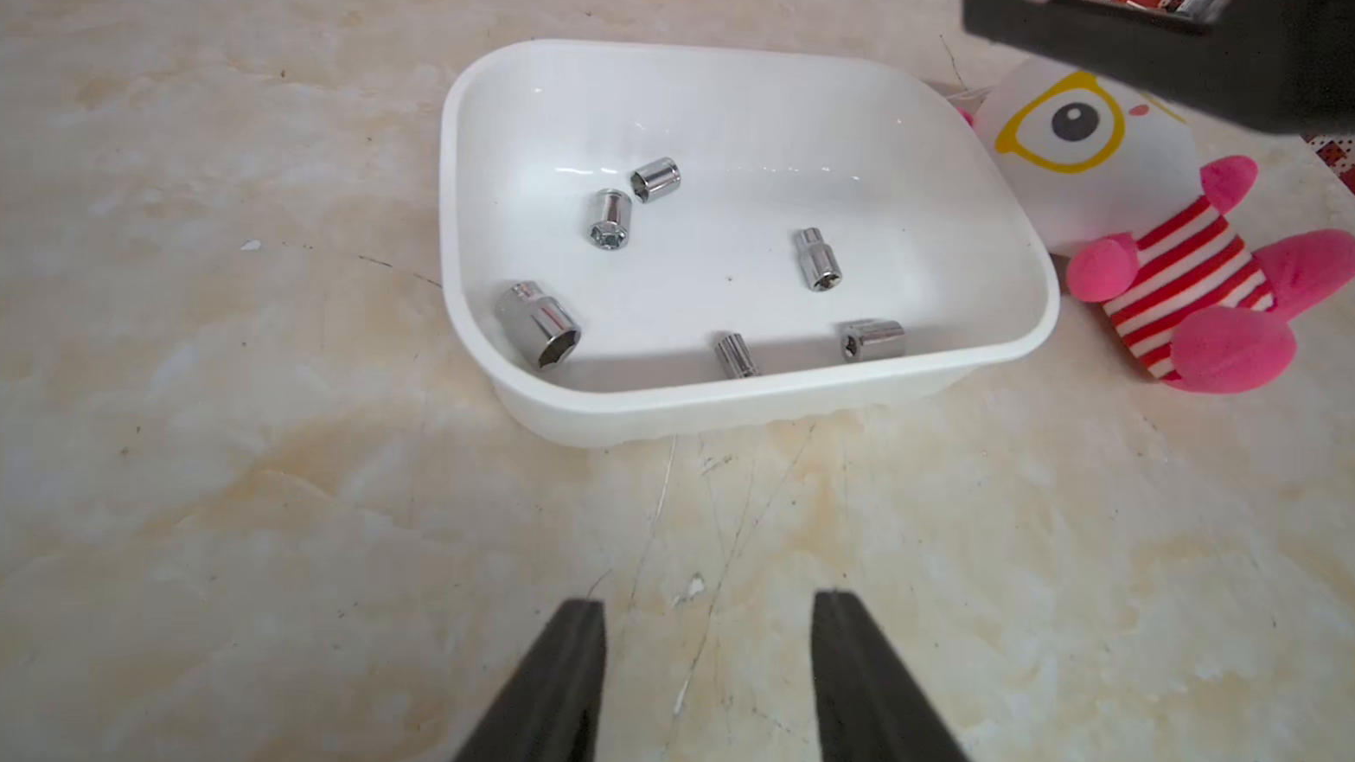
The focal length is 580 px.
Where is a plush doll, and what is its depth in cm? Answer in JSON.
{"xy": [1091, 147], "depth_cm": 30.0}
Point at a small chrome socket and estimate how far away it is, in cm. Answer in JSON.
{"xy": [538, 324], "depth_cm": 22.9}
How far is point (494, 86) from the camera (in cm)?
24.4
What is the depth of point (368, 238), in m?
0.259
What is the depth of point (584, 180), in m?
0.298
